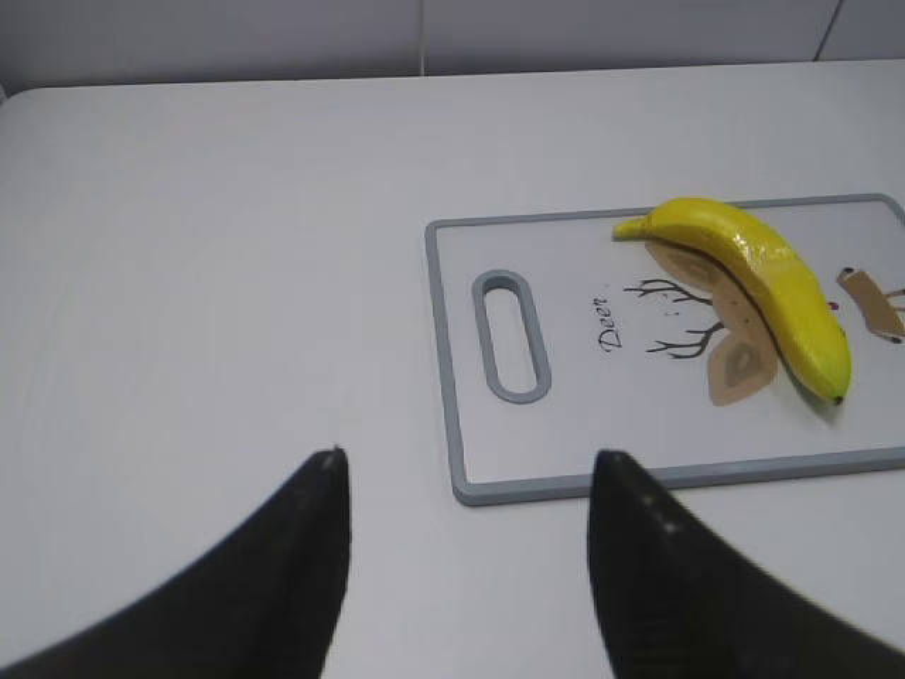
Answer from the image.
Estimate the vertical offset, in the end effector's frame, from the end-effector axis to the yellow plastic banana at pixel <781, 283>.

2.3 in down

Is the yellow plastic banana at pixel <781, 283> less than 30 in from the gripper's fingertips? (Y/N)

Y

